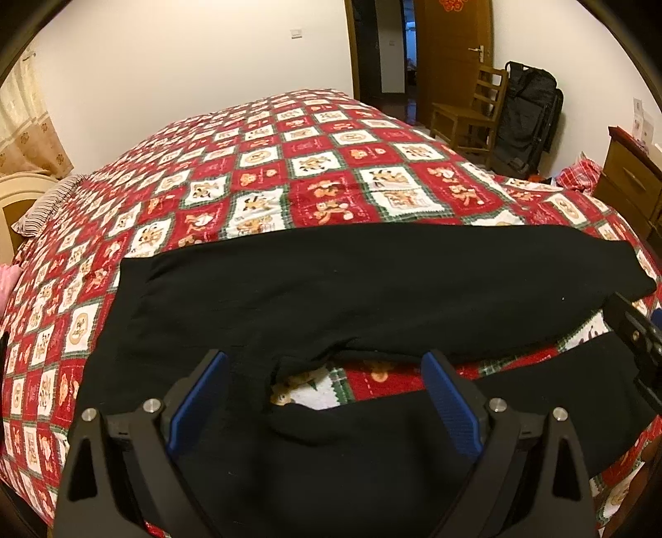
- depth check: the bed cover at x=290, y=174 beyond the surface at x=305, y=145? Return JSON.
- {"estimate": false}
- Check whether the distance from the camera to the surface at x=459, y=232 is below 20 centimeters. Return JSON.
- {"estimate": false}
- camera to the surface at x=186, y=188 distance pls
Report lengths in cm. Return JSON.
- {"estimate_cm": 40}
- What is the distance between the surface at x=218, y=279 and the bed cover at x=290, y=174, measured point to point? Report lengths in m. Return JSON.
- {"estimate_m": 0.23}
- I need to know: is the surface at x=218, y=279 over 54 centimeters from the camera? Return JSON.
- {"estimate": false}
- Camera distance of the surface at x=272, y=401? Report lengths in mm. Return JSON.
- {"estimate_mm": 172}
